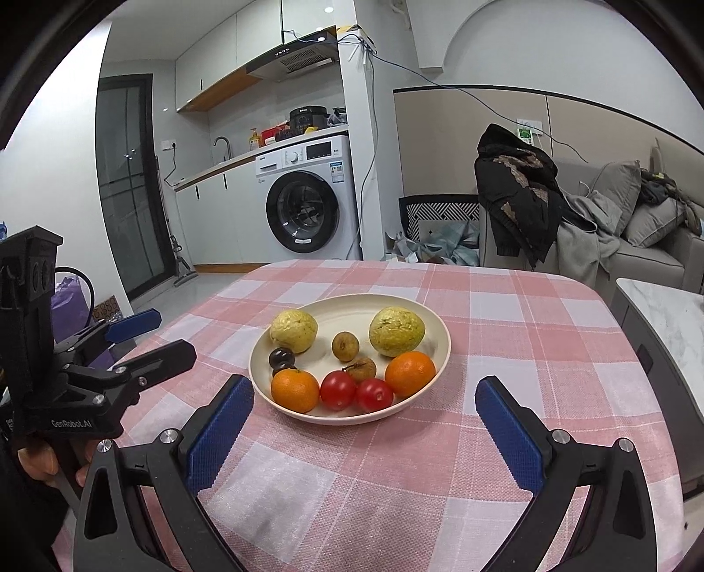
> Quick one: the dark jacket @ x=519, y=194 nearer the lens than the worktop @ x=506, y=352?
No.
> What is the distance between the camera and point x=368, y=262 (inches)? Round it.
Around 21 in.
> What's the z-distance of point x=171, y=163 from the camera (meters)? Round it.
I'd estimate 1.72 m.
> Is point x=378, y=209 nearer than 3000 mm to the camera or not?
Yes.
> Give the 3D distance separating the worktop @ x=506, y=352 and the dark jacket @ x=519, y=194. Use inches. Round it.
32 in or so.
